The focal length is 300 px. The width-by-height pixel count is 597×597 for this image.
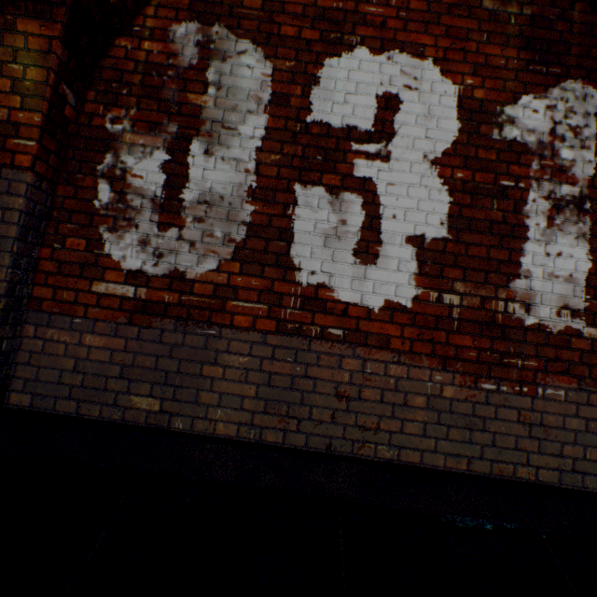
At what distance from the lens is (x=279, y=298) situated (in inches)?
82.5

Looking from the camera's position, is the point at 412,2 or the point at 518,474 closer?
the point at 518,474

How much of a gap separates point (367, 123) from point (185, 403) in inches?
94.0

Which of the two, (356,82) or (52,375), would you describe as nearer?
(52,375)

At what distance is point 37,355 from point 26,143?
1.40 meters

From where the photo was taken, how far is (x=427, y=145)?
7.21ft

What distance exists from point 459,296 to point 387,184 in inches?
37.5

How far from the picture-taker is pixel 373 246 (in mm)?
2133

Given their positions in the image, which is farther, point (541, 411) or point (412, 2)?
point (412, 2)

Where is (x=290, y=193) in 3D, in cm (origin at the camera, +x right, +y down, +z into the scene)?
(-6, -76, 216)

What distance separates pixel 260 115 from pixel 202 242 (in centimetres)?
104

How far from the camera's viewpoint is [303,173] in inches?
85.4

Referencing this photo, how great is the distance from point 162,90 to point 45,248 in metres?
1.42

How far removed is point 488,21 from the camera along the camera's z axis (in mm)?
2281

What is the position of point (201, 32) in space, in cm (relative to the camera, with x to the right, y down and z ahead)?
(-73, -200, 224)

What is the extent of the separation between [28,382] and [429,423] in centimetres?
275

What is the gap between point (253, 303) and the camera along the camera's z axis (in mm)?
2090

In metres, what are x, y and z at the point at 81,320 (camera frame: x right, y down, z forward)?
(-1.50, 0.15, 2.07)

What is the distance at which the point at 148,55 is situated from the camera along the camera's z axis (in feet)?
7.30

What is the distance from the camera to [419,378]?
2.06m

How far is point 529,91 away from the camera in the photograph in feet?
7.35
